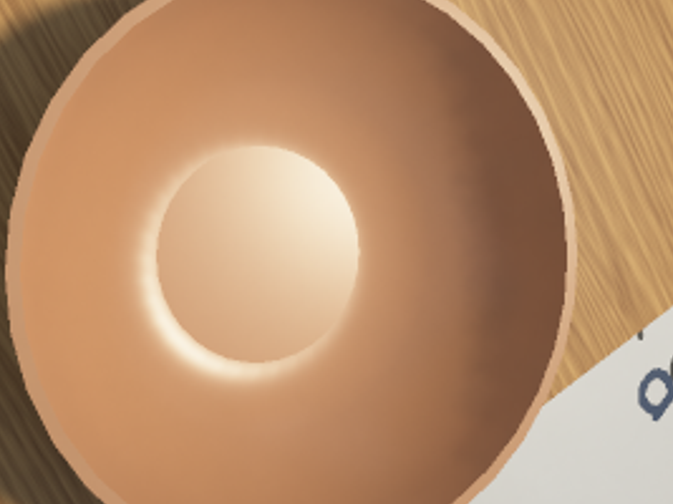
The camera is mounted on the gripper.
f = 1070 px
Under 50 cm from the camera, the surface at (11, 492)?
yep
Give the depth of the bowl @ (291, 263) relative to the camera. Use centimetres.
28.5 cm
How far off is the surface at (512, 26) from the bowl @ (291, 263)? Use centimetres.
9.9 cm
